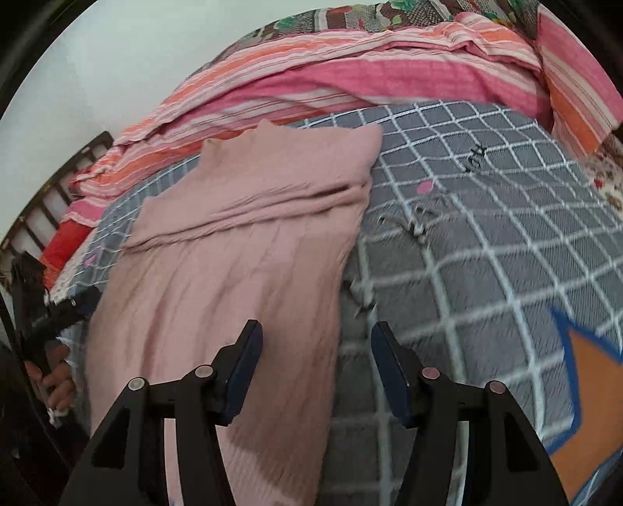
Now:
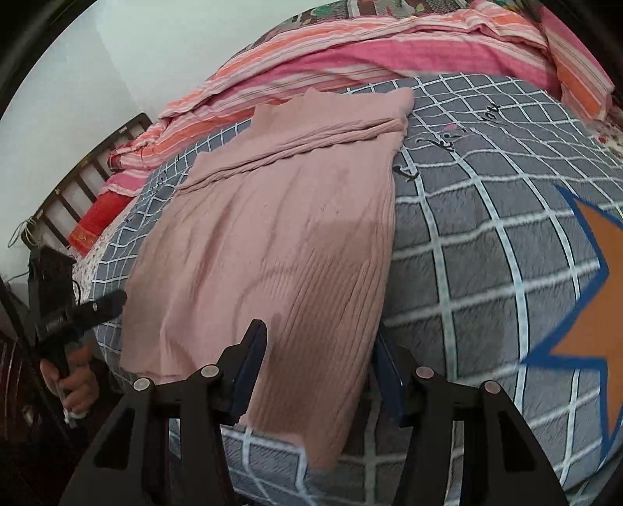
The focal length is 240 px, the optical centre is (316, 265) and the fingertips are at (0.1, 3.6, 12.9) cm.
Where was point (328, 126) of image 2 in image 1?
[271, 189]
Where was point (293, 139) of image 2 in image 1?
[231, 205]
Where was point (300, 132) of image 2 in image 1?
[241, 193]
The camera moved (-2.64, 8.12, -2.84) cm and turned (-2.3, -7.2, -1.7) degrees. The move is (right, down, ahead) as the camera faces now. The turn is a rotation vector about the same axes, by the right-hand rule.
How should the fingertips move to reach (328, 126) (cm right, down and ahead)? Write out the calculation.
Match in image 1: (271, 189)
Lens distortion: too large to triangulate
Depth by eye ~ 24.9 cm
Right of the camera ~ 1.4 cm
Down from the camera ~ -16.3 cm
Offset = (right, down, depth) - fingertips = (1.4, -16.3, 24.9) - (0.1, 3.6, 12.9) = (1.3, -19.9, 12.0) cm
Would the fingertips close on that exact spot? no
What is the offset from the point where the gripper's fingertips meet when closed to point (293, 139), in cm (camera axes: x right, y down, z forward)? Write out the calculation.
Match in image 1: (231, 205)
Lens distortion: too large to triangulate
Depth by eye ~ 26.5 cm
Right of the camera ~ -2.9 cm
Down from the camera ~ -15.4 cm
Offset = (right, down, depth) - fingertips = (-2.9, -15.4, 26.5) - (0.1, 3.6, 12.9) = (-3.0, -19.0, 13.6) cm
Would the fingertips close on that exact spot? no
